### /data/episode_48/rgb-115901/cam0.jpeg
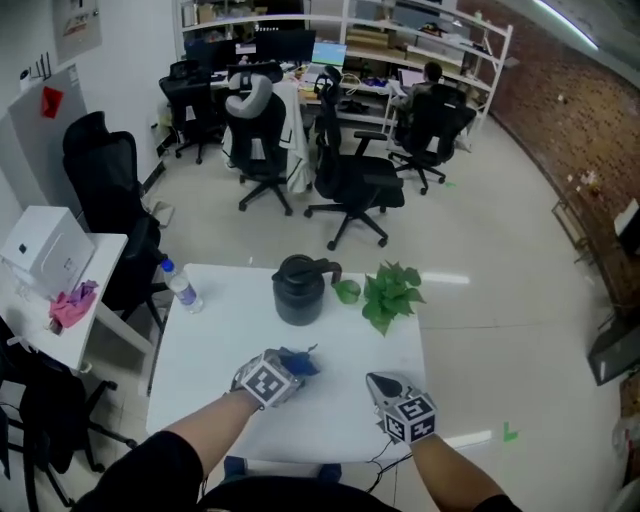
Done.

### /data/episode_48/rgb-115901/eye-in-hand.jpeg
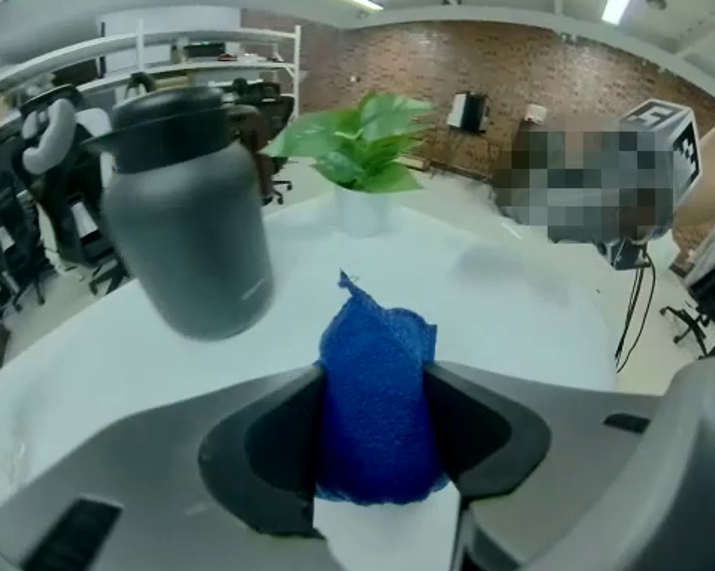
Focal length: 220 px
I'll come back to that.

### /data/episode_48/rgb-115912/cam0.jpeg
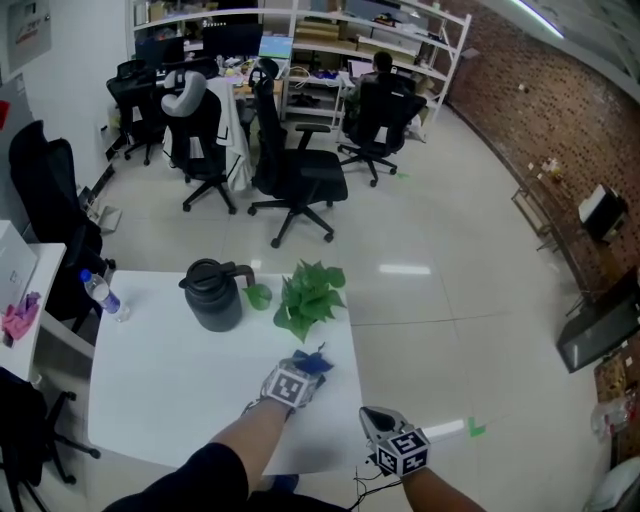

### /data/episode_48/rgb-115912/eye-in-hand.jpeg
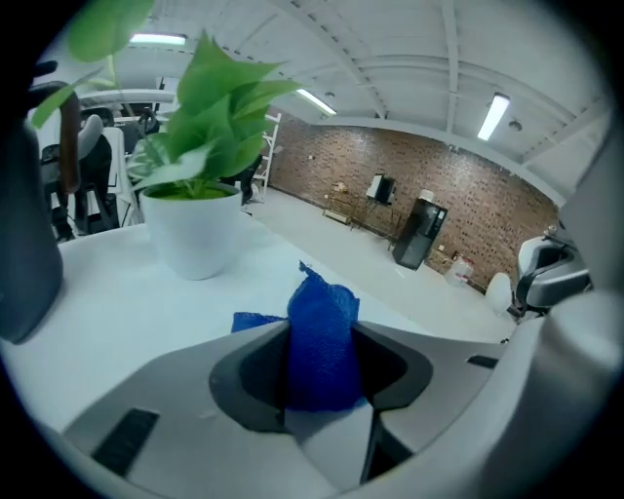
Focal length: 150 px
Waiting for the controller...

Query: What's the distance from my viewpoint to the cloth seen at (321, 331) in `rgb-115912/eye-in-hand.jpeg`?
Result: Measured from the camera, the cloth seen at (321, 331) in `rgb-115912/eye-in-hand.jpeg` is 0.3 ft away.
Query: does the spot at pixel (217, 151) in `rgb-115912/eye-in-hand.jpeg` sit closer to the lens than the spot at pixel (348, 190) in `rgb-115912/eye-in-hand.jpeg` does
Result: Yes
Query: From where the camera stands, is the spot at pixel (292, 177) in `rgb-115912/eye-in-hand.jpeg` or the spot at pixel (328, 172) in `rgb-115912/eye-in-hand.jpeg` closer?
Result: Looking at the spot at pixel (292, 177) in `rgb-115912/eye-in-hand.jpeg` and the spot at pixel (328, 172) in `rgb-115912/eye-in-hand.jpeg`, what sits nearer the lens is the spot at pixel (328, 172) in `rgb-115912/eye-in-hand.jpeg`.
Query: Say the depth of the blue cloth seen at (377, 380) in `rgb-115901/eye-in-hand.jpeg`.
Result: The range from the camera to the blue cloth seen at (377, 380) in `rgb-115901/eye-in-hand.jpeg` is 0.3 ft.
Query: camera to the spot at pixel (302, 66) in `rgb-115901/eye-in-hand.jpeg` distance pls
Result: The distance from the camera to the spot at pixel (302, 66) in `rgb-115901/eye-in-hand.jpeg` comes out to 12.7 ft.
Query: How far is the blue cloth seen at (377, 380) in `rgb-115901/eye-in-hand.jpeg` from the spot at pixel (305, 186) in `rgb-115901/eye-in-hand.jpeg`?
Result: The direct distance between the blue cloth seen at (377, 380) in `rgb-115901/eye-in-hand.jpeg` and the spot at pixel (305, 186) in `rgb-115901/eye-in-hand.jpeg` works out to 8.8 ft.
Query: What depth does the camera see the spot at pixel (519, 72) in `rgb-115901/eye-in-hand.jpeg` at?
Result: The spot at pixel (519, 72) in `rgb-115901/eye-in-hand.jpeg` has a depth from the camera of 6.0 ft.
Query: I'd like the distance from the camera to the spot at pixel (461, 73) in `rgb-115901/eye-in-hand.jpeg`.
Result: The camera sees the spot at pixel (461, 73) in `rgb-115901/eye-in-hand.jpeg` at a depth of 7.7 ft.
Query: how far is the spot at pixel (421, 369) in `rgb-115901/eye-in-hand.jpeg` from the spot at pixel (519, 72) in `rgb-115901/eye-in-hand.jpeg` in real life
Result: The distance separating the spot at pixel (519, 72) in `rgb-115901/eye-in-hand.jpeg` and the spot at pixel (421, 369) in `rgb-115901/eye-in-hand.jpeg` is roughly 13.4 ft.
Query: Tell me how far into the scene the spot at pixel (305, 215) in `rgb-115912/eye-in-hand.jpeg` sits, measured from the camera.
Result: In camera coordinates, the spot at pixel (305, 215) in `rgb-115912/eye-in-hand.jpeg` has a depth of 10.3 ft.
